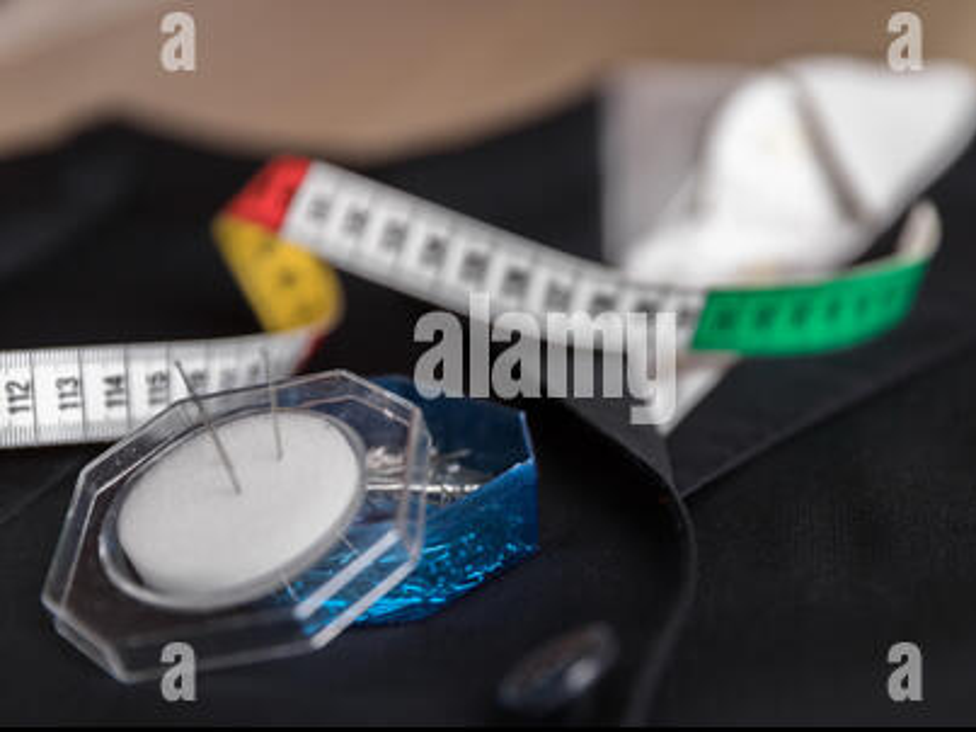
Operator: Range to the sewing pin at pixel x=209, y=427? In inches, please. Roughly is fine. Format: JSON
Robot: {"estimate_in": 14}
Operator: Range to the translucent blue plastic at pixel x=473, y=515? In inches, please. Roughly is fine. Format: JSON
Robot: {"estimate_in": 14}
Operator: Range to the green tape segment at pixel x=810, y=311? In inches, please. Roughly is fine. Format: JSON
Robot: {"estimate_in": 18}
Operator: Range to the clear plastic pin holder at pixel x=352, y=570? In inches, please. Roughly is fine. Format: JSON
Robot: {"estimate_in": 14}
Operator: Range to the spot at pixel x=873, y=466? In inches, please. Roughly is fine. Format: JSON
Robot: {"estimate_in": 16}
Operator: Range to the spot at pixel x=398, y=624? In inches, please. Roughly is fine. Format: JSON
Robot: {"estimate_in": 14}
